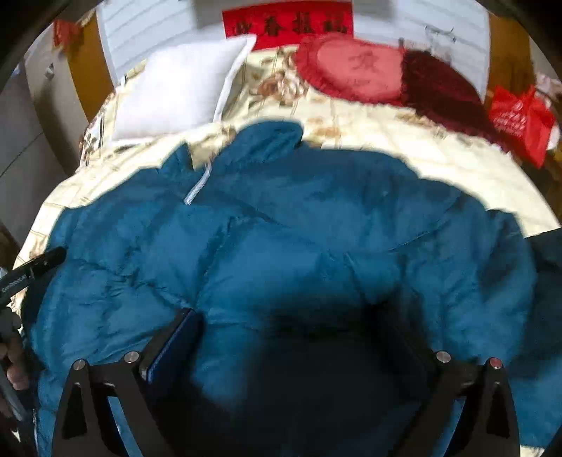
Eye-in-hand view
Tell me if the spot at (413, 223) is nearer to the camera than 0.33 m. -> yes
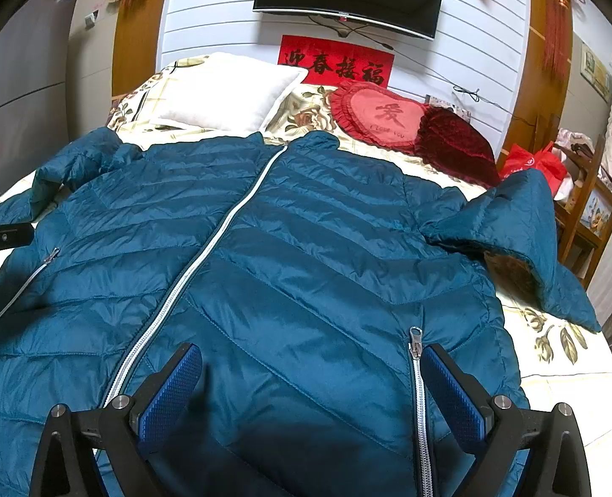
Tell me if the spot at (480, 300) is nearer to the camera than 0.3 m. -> yes
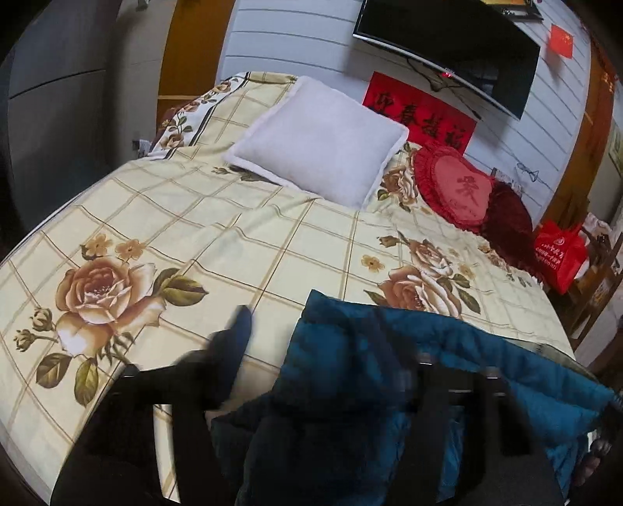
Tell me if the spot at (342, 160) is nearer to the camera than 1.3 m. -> yes
